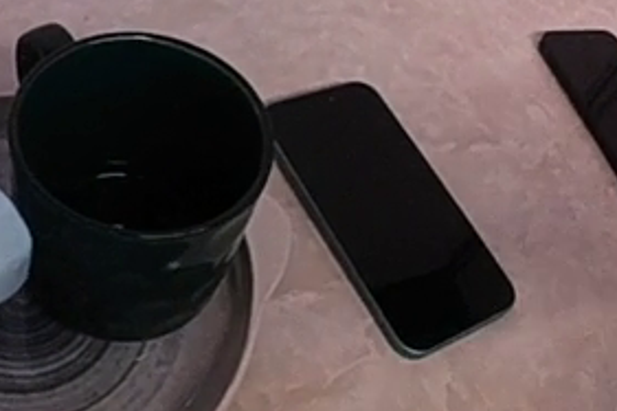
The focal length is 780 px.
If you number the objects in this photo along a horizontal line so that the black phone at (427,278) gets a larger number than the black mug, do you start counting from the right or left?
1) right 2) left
2) left
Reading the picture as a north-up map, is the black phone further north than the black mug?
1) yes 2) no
2) no
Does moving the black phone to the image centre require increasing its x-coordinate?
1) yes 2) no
2) no
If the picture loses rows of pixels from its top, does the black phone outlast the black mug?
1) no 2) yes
2) yes
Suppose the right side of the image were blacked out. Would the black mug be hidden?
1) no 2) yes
1) no
